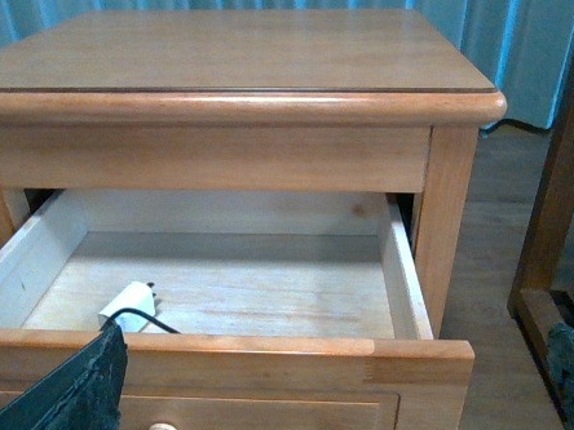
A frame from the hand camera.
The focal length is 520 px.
Q: Which is nearer to us in this shot, the spot at pixel (x=276, y=362) or the spot at pixel (x=230, y=235)? Tell me briefly.
A: Looks like the spot at pixel (x=276, y=362).
Q: Based on this photo, what's the distance between the spot at pixel (x=158, y=407) and the spot at pixel (x=319, y=127) in inches? Roughly is fine. Tell me briefly.
A: I'd say 9 inches.
Q: From where the camera sits, does the spot at pixel (x=160, y=1) lie nearer than the spot at pixel (x=158, y=407)?
A: Nope
Q: How much is the distance from the spot at pixel (x=160, y=1) to the spot at pixel (x=230, y=235) in inches? Roughly is fine. Tell me briefly.
A: I'd say 45 inches.
Q: Which object has the greater depth, the spot at pixel (x=88, y=346) or the spot at pixel (x=109, y=261)? Tell me briefly.
A: My answer is the spot at pixel (x=109, y=261).
Q: How far from the spot at pixel (x=88, y=346) is the spot at pixel (x=276, y=362) in inches? Roughly is fine. Tell me briefly.
A: approx 8 inches
Q: How far does the camera sit from the spot at pixel (x=319, y=127) in inches? Roughly is fine. Tell me briefly.
A: About 16 inches from the camera.
